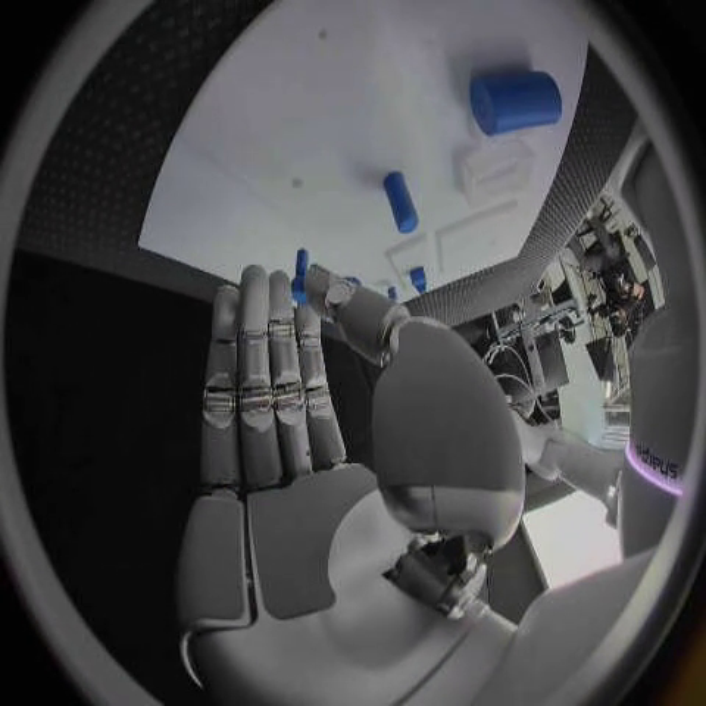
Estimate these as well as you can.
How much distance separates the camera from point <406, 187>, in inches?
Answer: 5.0 inches
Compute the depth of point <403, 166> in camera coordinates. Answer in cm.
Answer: 12.8 centimeters
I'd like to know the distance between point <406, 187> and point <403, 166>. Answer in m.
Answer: 0.019 meters
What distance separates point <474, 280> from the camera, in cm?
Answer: 35.1 centimeters
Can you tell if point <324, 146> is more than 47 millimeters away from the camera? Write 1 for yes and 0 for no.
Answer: 1
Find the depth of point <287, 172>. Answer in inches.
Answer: 4.7 inches
